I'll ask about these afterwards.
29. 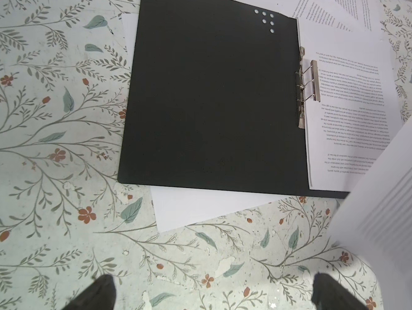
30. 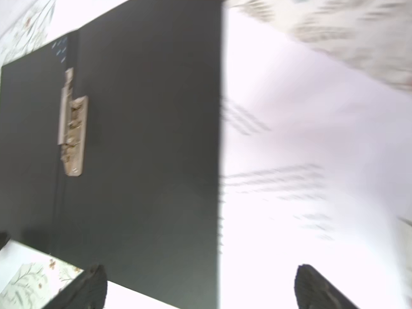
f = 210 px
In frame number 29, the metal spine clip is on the right.
